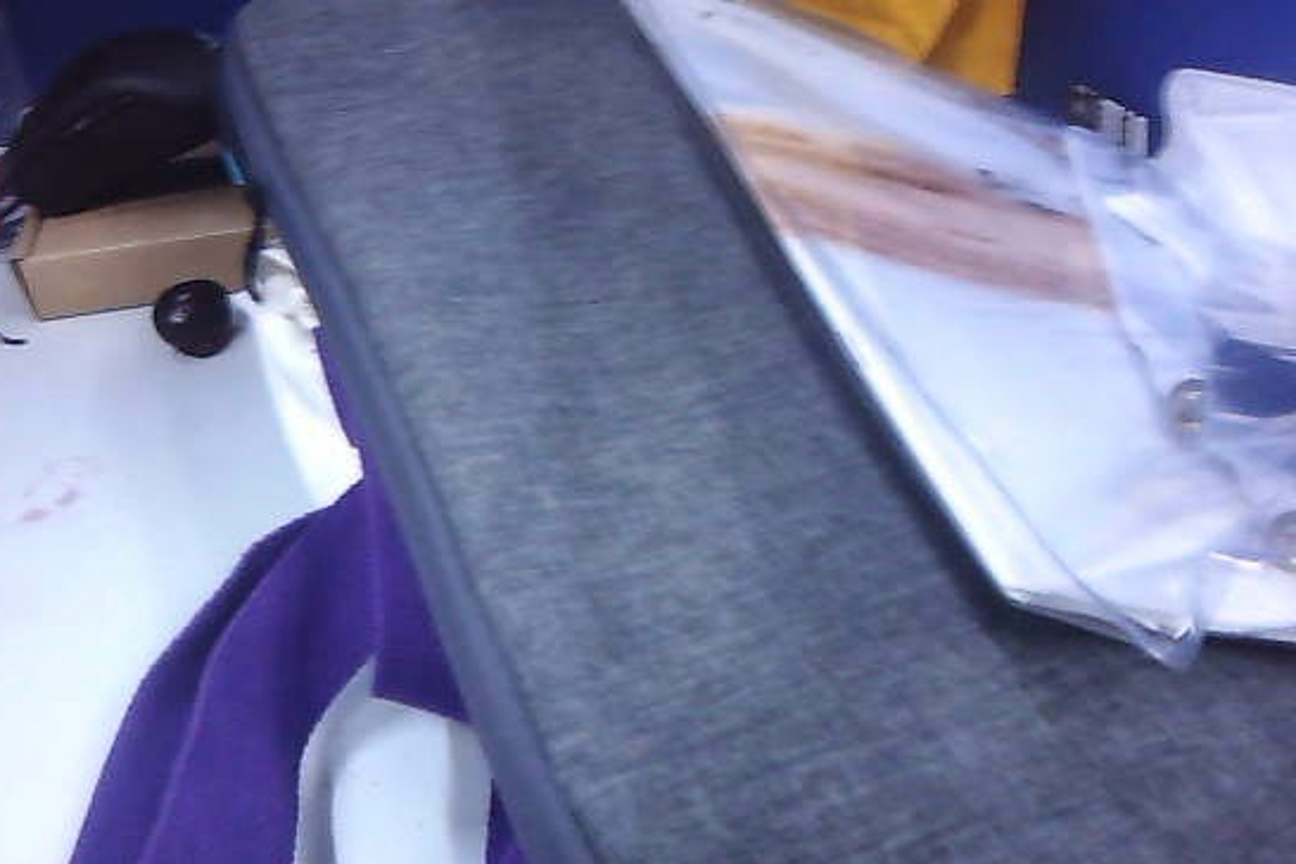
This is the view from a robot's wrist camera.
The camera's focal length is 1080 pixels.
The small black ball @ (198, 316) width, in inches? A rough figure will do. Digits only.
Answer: 1
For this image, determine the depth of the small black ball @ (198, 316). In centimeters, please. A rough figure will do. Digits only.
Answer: 41
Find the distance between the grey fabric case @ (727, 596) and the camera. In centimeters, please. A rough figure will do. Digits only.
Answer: 18
